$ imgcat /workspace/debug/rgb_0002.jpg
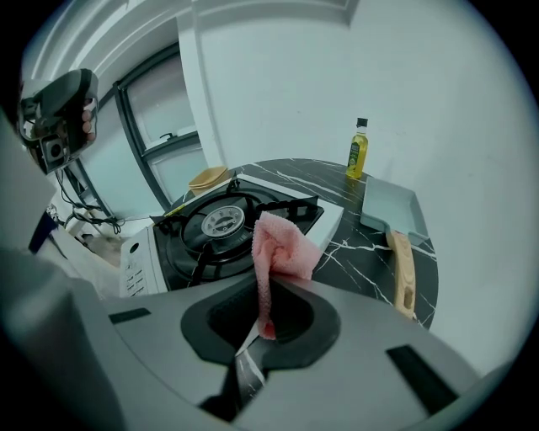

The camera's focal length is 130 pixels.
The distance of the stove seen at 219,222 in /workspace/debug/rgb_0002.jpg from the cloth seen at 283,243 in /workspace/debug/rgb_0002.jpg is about 13.1 cm.
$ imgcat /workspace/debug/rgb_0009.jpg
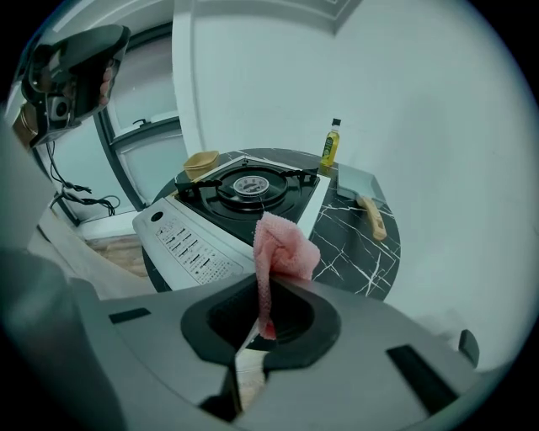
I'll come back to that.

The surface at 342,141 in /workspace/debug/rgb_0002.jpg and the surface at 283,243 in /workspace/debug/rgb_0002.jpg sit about 100.3 cm from each other.
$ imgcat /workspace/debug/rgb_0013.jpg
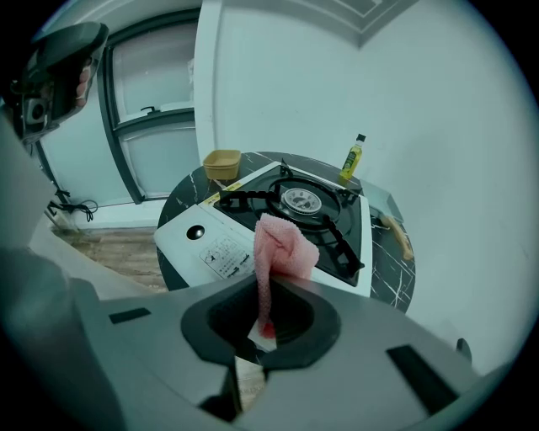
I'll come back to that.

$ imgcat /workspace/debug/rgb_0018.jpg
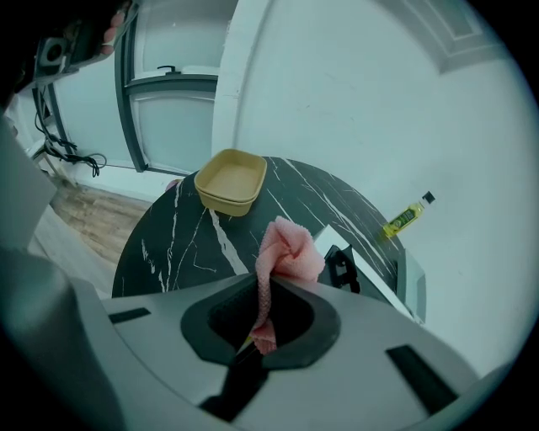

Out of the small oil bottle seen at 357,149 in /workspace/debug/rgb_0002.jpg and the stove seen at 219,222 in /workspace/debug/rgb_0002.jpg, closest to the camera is the stove.
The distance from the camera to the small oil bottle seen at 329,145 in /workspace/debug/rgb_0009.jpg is 49.1 cm.
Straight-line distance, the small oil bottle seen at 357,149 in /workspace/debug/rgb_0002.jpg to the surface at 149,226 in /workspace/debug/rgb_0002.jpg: 60.6 cm.
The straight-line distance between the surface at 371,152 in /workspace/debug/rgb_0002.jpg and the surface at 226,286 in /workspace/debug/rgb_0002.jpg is 91.7 cm.
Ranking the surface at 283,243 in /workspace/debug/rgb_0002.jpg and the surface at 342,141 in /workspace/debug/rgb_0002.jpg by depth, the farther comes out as the surface at 342,141 in /workspace/debug/rgb_0002.jpg.
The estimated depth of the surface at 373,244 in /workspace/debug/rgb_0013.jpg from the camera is 26.7 cm.
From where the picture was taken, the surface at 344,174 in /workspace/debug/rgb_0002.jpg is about 44.2 cm away.
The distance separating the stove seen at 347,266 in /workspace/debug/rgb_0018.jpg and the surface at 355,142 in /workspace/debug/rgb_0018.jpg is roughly 76.3 cm.
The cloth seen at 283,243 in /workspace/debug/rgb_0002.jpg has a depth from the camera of 10.2 cm.
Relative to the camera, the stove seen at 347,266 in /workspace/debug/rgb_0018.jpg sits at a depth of 12.8 cm.
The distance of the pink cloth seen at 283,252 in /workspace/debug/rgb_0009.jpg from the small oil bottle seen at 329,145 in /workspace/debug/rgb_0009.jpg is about 57.0 cm.
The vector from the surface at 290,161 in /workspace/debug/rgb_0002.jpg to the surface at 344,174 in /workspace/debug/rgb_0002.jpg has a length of 27.5 cm.
